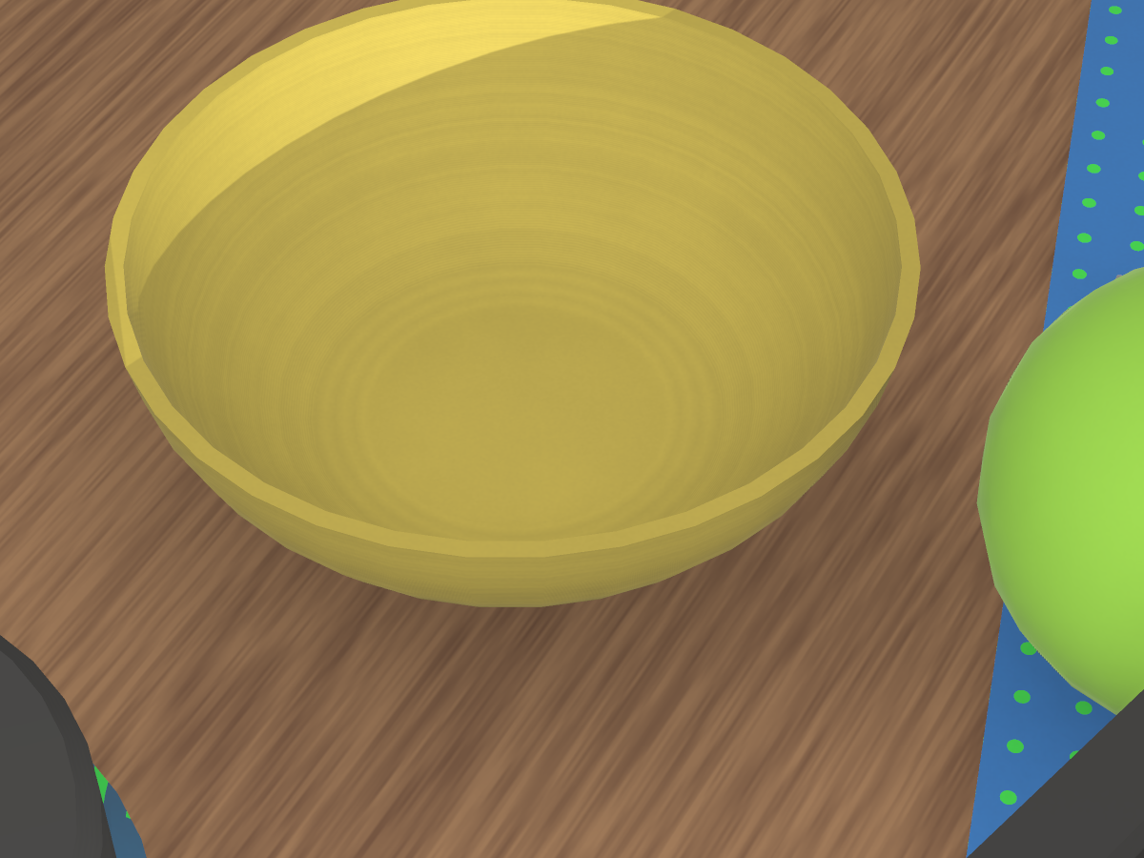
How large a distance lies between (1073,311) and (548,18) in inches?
4.77

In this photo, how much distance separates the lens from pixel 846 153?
436 mm

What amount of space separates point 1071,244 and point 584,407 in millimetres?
101

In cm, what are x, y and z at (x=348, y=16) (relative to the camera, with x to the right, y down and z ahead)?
(-4.0, -7.3, 45.3)

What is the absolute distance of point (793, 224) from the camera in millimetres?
448

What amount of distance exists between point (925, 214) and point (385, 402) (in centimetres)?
11.2

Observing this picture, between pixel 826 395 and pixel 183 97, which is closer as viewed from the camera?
pixel 826 395

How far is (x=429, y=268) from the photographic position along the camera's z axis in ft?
1.529

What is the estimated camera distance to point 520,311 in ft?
1.515

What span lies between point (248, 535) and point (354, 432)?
26mm

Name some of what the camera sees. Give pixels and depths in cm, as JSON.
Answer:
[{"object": "bowl", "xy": [513, 293], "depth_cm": 46.4}]

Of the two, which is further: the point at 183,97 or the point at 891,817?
the point at 183,97

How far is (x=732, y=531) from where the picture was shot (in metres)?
0.385

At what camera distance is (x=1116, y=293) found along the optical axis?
0.383 m

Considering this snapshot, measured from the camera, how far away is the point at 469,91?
465 mm

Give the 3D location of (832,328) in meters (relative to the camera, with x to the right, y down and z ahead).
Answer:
(0.044, -0.017, 0.434)

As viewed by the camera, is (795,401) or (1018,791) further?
(795,401)

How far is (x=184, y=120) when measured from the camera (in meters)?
0.435
